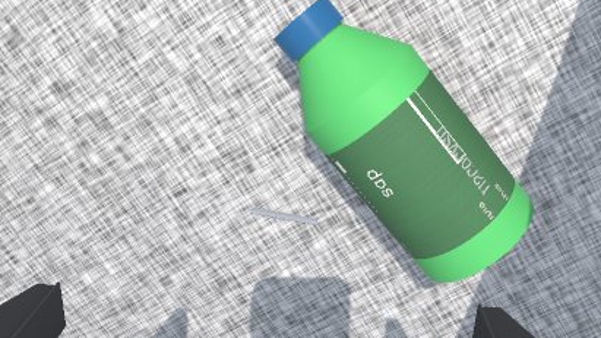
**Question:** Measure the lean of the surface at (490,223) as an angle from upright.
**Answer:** 68 degrees

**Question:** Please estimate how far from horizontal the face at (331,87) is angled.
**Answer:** 36 degrees

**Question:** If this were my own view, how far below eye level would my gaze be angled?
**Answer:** 72 degrees

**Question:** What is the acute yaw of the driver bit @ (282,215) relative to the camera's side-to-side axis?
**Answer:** 9 degrees

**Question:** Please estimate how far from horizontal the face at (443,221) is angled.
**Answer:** 7 degrees

